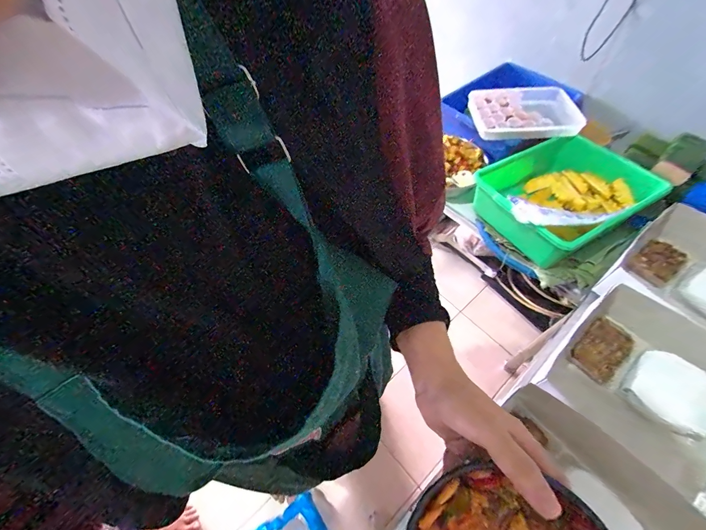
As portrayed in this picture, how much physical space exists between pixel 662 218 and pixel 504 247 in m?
0.328

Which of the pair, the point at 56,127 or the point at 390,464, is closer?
the point at 56,127

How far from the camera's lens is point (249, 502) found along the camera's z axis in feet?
3.463

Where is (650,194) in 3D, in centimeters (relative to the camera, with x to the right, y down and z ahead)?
(71.7, -16.9, 75.2)

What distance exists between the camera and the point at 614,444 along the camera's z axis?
1.130ft

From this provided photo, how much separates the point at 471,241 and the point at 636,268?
797 millimetres

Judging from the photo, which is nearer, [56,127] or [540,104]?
[56,127]

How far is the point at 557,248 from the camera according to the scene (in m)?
0.701

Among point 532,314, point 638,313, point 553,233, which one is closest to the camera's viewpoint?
point 638,313

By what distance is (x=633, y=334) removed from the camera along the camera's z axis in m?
0.460

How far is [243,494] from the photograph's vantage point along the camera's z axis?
107.4cm

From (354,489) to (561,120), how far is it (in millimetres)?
1293

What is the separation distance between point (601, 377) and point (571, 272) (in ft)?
1.288

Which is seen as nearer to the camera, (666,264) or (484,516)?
(484,516)

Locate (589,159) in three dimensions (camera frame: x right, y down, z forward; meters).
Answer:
(0.638, -0.283, 0.841)

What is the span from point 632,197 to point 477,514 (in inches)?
36.43

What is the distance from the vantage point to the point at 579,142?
0.838 m

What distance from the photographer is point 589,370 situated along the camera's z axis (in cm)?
43.8

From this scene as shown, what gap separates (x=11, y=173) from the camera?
94 millimetres

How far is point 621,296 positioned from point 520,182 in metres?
0.573

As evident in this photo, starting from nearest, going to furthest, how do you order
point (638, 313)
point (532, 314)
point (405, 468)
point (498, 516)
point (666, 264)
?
point (498, 516) → point (638, 313) → point (666, 264) → point (405, 468) → point (532, 314)

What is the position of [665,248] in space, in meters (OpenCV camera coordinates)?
(0.537, -0.029, 0.538)

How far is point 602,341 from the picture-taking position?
46.1 cm
